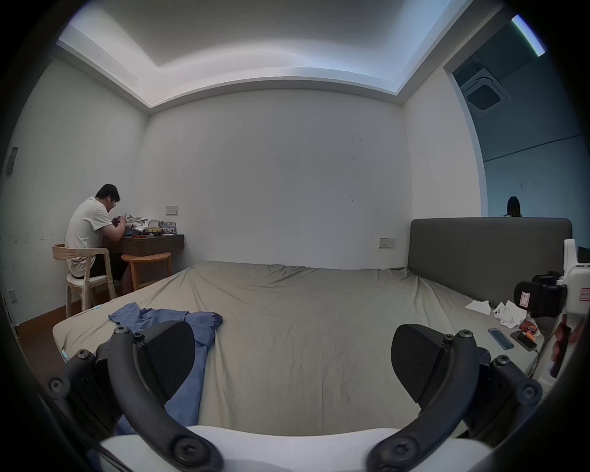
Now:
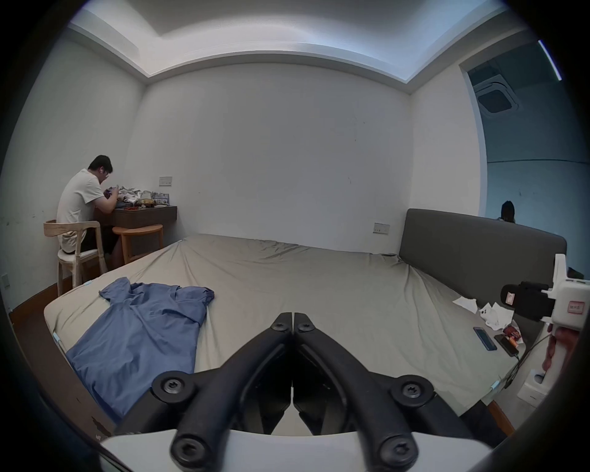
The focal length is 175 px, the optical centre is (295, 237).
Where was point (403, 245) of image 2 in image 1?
[410, 257]
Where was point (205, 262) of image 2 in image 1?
[213, 288]
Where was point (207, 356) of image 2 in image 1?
[215, 377]
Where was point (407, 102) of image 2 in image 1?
[400, 113]
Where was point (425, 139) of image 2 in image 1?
[420, 149]
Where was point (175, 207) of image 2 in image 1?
[182, 236]
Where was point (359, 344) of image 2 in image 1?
[370, 360]
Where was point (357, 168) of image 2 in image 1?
[357, 186]
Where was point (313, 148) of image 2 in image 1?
[313, 170]
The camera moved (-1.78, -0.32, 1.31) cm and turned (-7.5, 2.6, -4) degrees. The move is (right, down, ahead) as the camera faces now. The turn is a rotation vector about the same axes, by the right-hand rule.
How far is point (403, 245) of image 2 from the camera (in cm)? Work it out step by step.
In image 1: (410, 257)
Lens distortion: too large to triangulate
Depth by eye ≈ 150.4 cm
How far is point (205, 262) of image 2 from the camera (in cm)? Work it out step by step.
In image 1: (213, 288)
Lens distortion: too large to triangulate
Depth by eye ≈ 89.2 cm
